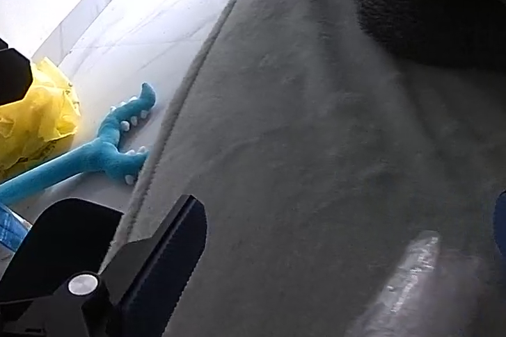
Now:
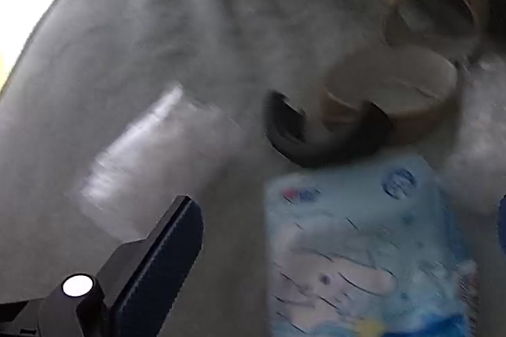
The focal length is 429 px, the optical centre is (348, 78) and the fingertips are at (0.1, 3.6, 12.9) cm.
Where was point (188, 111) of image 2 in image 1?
[451, 261]
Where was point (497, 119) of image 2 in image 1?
out of view
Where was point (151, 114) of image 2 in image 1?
[415, 265]
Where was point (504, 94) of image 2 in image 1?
out of view
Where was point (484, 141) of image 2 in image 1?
out of view
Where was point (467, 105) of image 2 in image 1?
out of view
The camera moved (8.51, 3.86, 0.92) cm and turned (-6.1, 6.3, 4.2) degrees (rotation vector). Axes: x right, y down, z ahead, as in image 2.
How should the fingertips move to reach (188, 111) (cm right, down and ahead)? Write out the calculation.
In image 1: (451, 261)
Lens distortion: too large to triangulate
Depth by eye: about 14.7 cm
Right of the camera: about -5.8 cm
Down from the camera: about 1.2 cm
Offset = (right, down, depth) - fingertips = (-5.8, 1.2, 14.7) - (0.1, 3.6, 12.9) = (-5.9, -2.4, 1.8) cm
Between the fingers? no
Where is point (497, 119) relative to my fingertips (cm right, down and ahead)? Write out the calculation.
In image 1: out of view, so can't triangulate
Depth by eye: about 14.3 cm
Right of the camera: about 5.2 cm
Down from the camera: about 1.4 cm
Offset = (right, down, depth) - fingertips = (5.2, 1.4, 14.3) - (0.1, 3.6, 12.9) = (5.1, -2.2, 1.4) cm
Between the fingers? no
